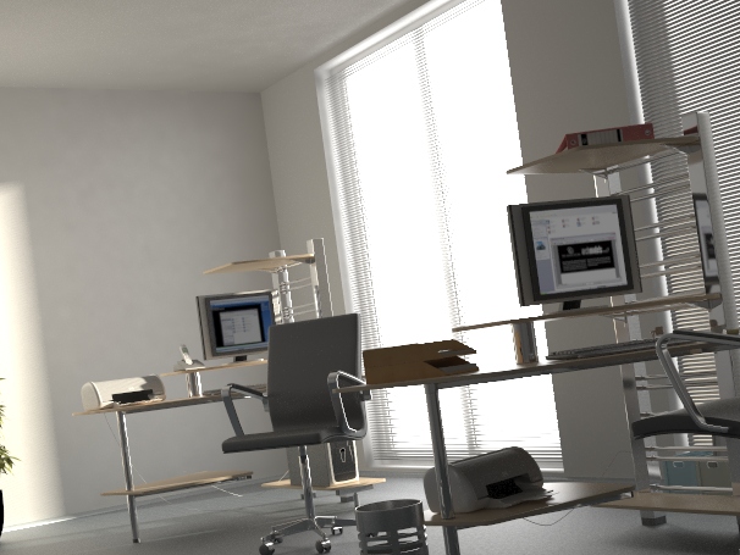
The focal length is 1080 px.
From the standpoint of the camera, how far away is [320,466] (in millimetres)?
6037

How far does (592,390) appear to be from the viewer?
5.78 metres

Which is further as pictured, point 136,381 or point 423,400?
point 423,400

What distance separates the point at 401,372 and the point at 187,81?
193 inches

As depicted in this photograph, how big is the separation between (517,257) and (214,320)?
2.72 m

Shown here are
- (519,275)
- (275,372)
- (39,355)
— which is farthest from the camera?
(39,355)

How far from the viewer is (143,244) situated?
780 centimetres

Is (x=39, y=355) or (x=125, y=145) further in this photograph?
(x=125, y=145)

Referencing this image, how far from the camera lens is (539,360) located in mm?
3936

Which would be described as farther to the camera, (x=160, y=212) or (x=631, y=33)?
(x=160, y=212)

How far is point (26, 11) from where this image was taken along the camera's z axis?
6.07 meters

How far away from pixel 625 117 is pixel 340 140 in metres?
2.74

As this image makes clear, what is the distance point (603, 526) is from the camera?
4.50 m

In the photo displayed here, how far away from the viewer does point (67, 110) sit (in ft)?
25.0

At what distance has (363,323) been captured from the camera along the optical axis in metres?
7.80

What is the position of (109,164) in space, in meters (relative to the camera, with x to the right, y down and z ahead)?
(-1.87, -0.81, 7.74)

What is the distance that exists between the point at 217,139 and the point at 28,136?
4.76 ft

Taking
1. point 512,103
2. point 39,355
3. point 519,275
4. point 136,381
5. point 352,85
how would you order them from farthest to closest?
point 352,85 → point 39,355 → point 512,103 → point 136,381 → point 519,275

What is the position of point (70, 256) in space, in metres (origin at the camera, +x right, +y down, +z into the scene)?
(-2.09, -0.15, 7.49)

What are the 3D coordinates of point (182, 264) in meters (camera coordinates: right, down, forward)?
(-1.38, -0.10, 7.95)

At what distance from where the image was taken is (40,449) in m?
7.18

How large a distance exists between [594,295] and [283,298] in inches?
119

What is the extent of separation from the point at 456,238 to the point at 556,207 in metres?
2.91
